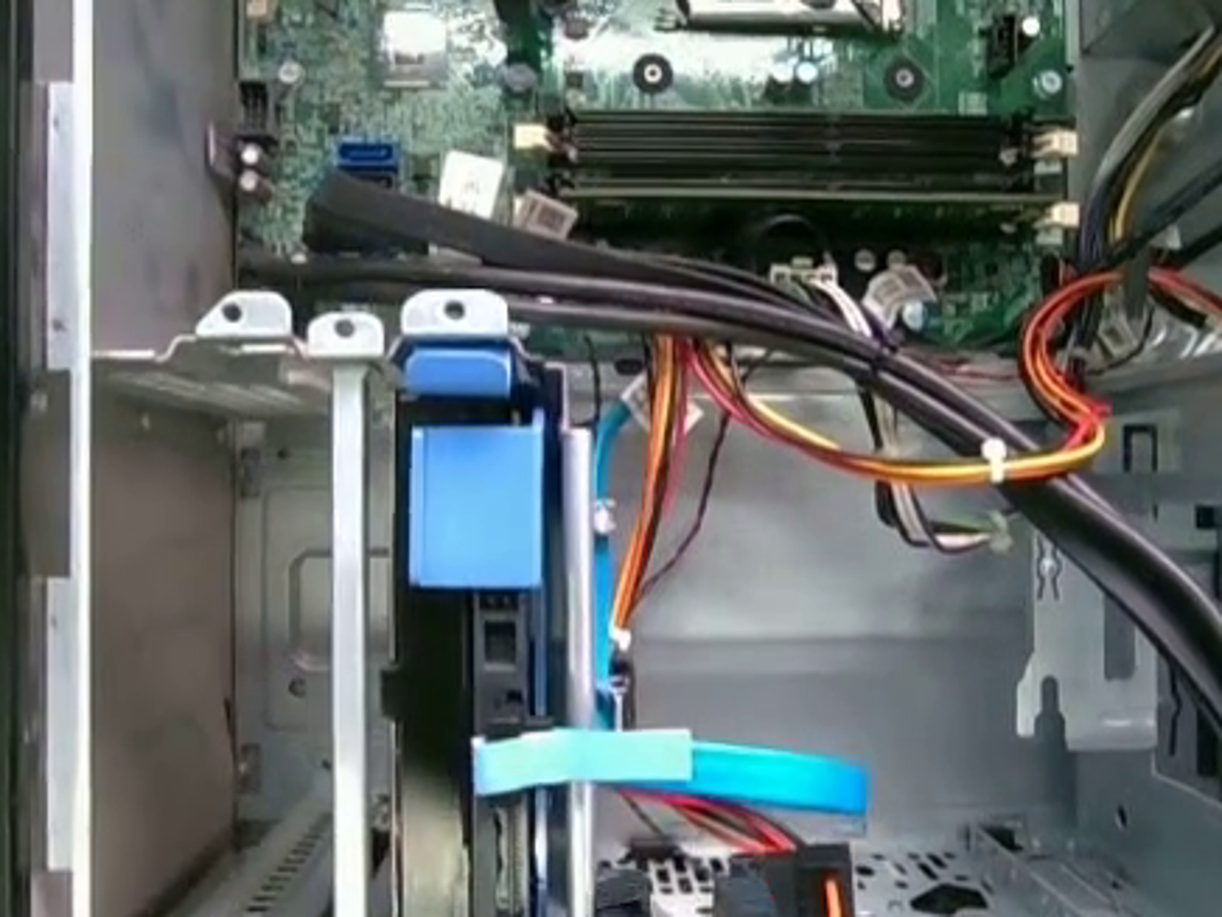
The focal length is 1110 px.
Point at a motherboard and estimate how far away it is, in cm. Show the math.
Pixel: (752, 32)
Opposite edges: (242, 68), (1066, 68)
Apparent span = 1066 − 242 = 824 px
Real span ≈ 24.4 cm
Depth = focal length × real span ÷ apparent span = 1110 × 24.4 ÷ 824 = 32.9 cm
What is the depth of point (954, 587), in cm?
34.4
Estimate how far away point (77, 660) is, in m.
0.168
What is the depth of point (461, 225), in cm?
25.2
